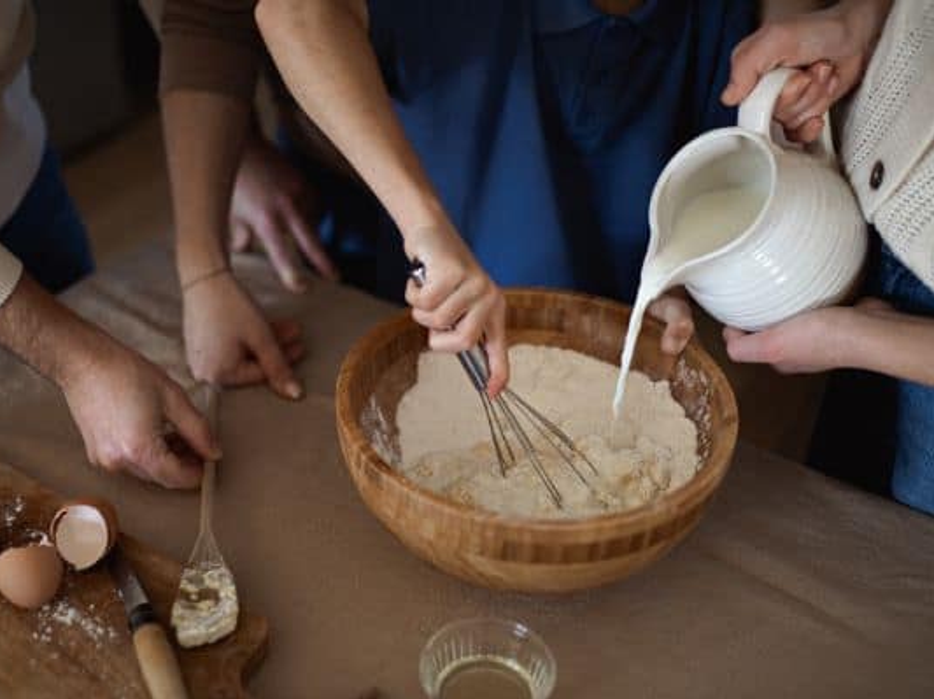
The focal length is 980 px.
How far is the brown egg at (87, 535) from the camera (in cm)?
93.0
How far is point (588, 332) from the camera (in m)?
0.852
